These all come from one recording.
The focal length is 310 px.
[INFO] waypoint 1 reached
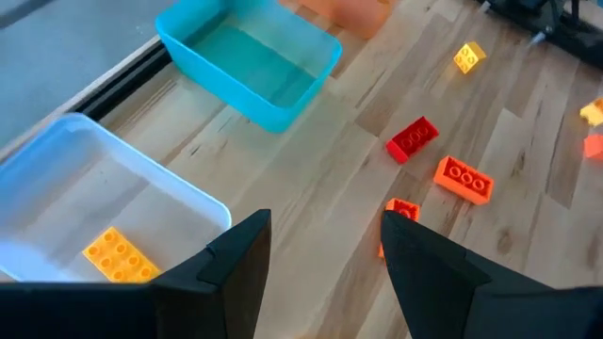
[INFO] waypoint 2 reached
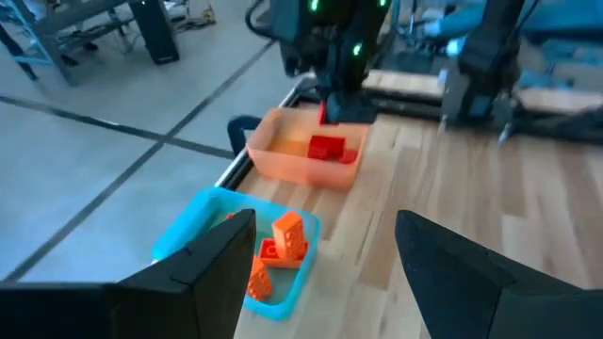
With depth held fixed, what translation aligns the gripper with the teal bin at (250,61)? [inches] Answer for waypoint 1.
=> Left: 3.2 in, up: 2.2 in.
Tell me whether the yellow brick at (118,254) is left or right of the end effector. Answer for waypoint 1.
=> Left.
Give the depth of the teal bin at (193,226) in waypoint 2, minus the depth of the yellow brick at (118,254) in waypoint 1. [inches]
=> 6.2 in.
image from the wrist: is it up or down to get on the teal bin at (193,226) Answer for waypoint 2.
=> Down.
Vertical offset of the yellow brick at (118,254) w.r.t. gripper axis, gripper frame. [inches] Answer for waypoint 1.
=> Down: 4.3 in.
